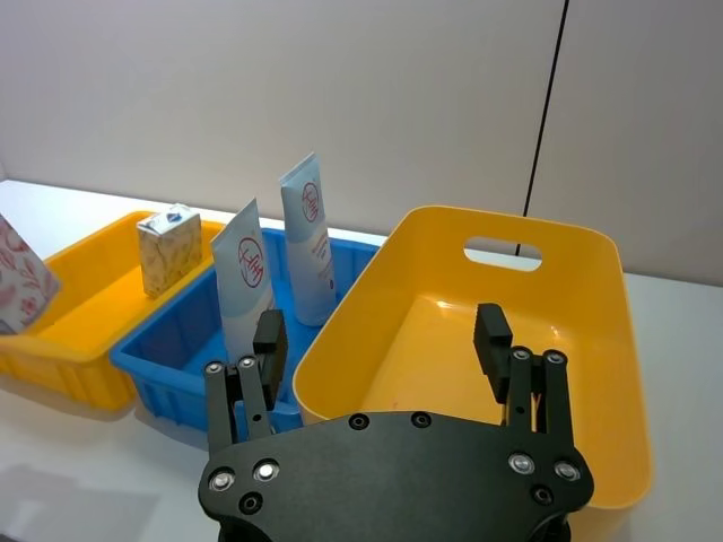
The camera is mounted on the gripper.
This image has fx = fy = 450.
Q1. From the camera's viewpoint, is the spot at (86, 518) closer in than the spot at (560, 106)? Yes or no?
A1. Yes.

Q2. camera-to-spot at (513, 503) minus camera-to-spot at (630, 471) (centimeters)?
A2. -12.2

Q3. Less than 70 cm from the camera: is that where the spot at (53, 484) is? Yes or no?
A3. Yes.

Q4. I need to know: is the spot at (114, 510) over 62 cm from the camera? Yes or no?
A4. No.

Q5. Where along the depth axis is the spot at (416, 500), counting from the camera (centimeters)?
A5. 10.1

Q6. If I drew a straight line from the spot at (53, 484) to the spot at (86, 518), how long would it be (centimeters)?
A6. 4.5

